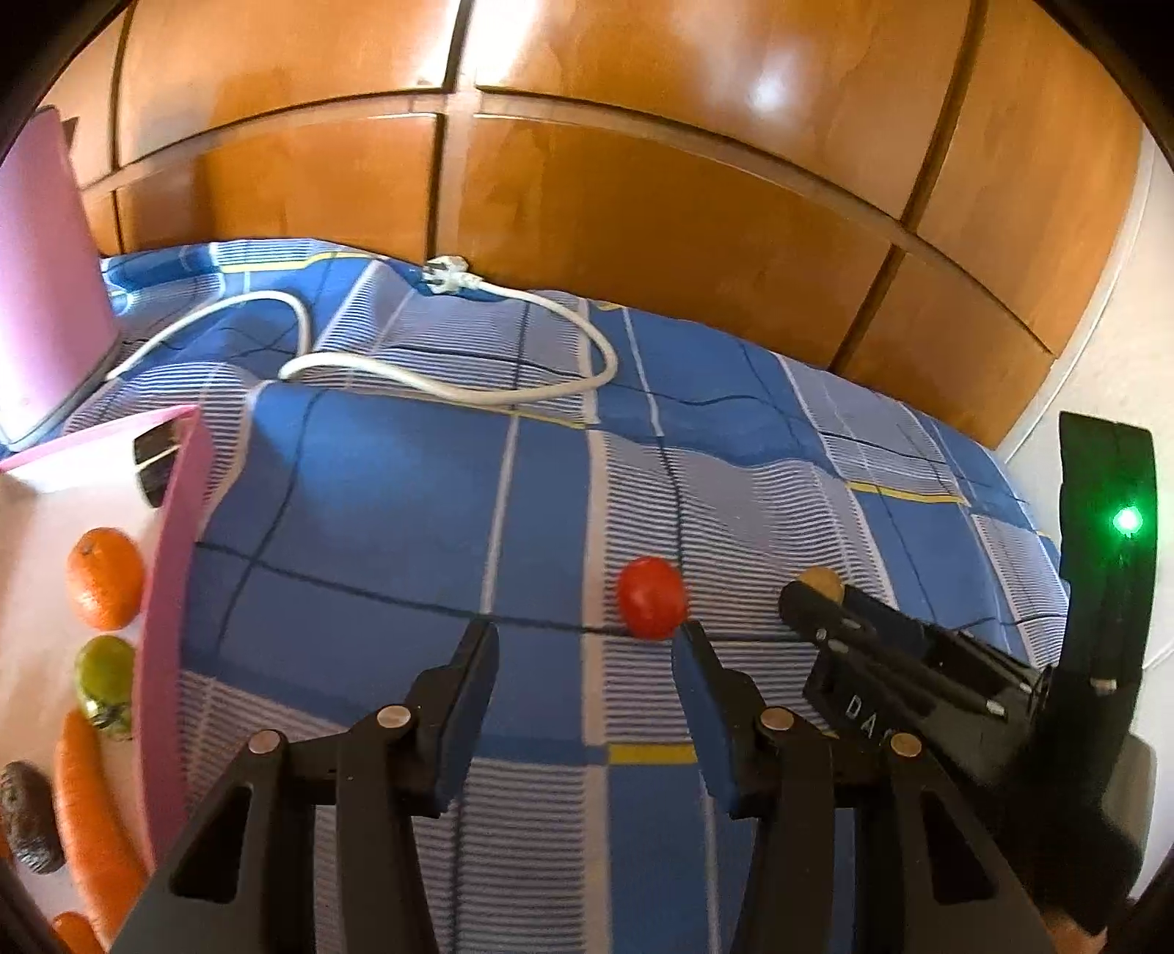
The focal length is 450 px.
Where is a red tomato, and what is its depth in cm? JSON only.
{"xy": [650, 588], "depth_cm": 15.4}
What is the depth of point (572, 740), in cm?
13.1
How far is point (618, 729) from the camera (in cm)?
13.6
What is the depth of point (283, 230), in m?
0.259
